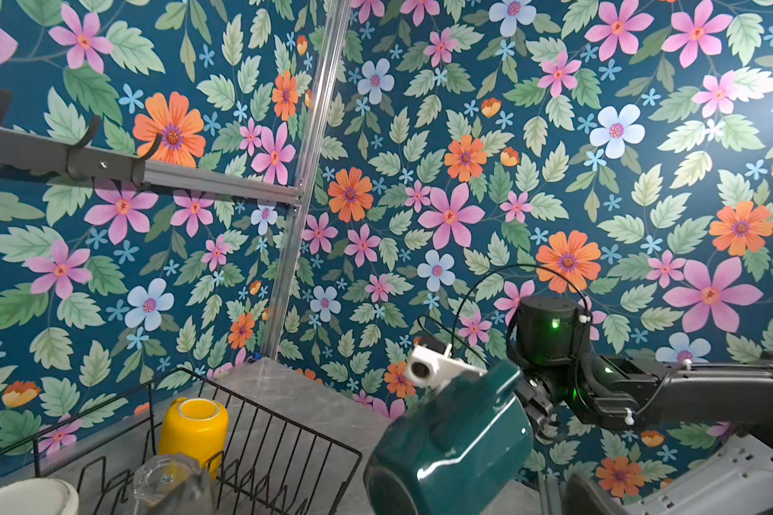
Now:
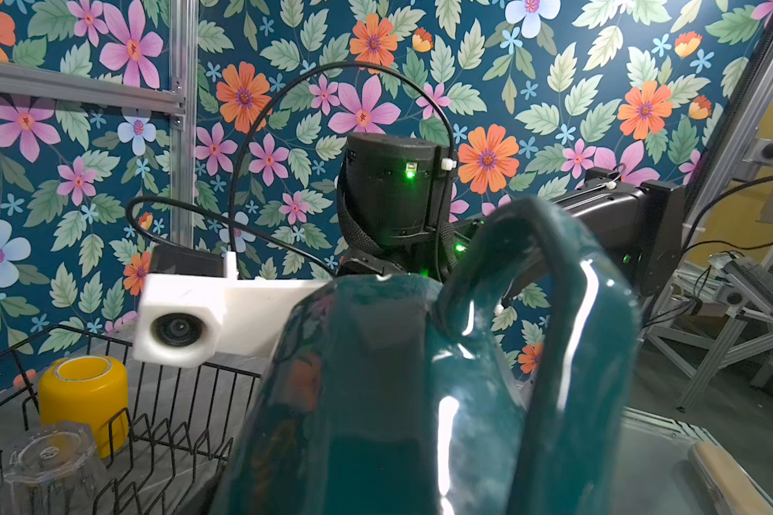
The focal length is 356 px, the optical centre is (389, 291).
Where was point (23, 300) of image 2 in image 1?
[158, 343]
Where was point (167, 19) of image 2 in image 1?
[302, 135]
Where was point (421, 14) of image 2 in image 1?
[510, 136]
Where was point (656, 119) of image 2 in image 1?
[755, 237]
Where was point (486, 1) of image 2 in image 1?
[572, 127]
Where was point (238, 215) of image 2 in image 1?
[329, 289]
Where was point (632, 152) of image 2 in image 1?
[728, 268]
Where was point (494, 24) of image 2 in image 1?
[578, 146]
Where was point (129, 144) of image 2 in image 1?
[256, 226]
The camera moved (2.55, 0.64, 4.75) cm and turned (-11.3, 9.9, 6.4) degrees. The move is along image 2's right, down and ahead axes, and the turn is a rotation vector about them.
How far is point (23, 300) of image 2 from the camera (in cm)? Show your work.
Match in image 1: (158, 343)
Lens distortion: small
With the camera's turn undone = (158, 343) rotated by (11.3, -9.9, -6.4) degrees = (69, 307)
Disparity in x = 69 - 23 = 46 px
Pixels from centre = 69 - 389 = -320 px
Depth = (focal length * move right - pixels from centre * move ahead) / disparity = (356 * 2.55 - (-320) * 4.75) / 46 = (907.8 - (-1520)) / 46 = 2427.8 / 46 = 52.8 cm
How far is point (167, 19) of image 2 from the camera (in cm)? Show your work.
Match in image 1: (302, 135)
Lens distortion: small, but non-square pixels can throw off triangulation
Depth by eye ~ 65.3 cm
